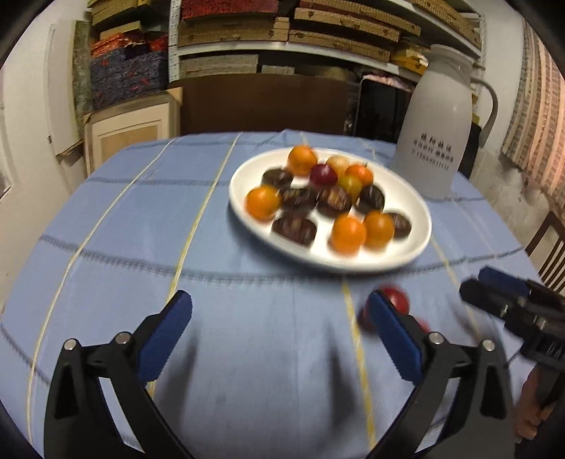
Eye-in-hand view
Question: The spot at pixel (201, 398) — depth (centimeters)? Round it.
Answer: Estimated at 11 centimeters.

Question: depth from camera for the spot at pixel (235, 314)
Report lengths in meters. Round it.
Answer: Somewhere near 0.17 meters.

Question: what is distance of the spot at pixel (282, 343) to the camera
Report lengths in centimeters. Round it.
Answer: I'd estimate 15 centimeters.

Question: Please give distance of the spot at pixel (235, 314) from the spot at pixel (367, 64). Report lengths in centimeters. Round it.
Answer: I'd say 124 centimeters.

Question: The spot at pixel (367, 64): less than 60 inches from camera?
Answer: Yep.

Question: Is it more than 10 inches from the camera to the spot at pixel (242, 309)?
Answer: Nope.

